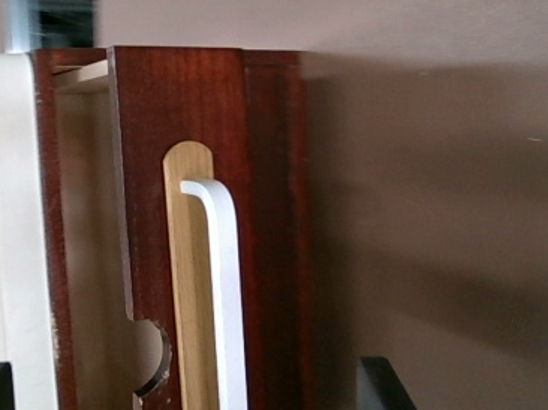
Along the approach direction, how far is the handle at pixel (223, 341) past the fingertips (m)?

0.116

right of the claw: the handle at pixel (223, 341)? Return a boolean.

True

